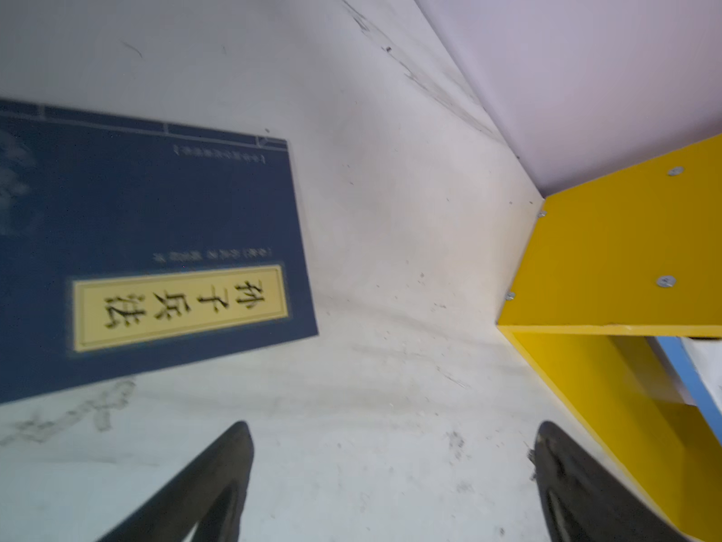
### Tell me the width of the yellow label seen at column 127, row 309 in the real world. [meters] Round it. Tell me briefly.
Edge to edge, the yellow label seen at column 127, row 309 spans 0.03 m.

